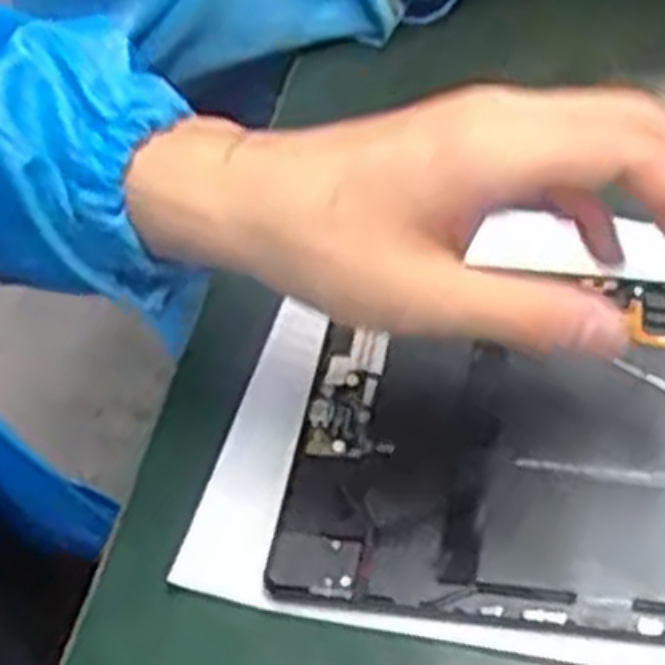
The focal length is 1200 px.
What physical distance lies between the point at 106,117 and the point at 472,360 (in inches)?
6.29

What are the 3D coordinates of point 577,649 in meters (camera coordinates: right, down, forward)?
(0.078, 0.102, 0.375)

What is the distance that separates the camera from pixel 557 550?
15.66 inches

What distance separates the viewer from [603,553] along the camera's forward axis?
1.297ft

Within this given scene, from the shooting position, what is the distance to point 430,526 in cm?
40.9

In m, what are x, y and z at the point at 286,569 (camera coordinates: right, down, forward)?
(-0.015, 0.079, 0.400)

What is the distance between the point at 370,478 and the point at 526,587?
69mm

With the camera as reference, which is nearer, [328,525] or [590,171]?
[590,171]

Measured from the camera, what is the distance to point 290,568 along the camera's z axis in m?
0.40

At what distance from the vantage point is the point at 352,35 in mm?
584

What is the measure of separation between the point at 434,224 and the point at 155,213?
0.09m

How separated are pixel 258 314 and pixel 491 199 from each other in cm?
13.9

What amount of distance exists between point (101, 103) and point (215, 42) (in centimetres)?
19.8

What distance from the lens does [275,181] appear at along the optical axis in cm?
37.0

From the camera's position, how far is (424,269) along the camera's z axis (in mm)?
351

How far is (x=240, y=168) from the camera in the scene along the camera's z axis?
37.7 centimetres

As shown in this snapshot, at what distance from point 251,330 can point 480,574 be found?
12.9 centimetres

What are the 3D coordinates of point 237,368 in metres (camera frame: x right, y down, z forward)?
(-0.035, 0.014, 0.457)

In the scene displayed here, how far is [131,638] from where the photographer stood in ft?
1.29

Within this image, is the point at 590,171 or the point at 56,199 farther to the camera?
the point at 56,199
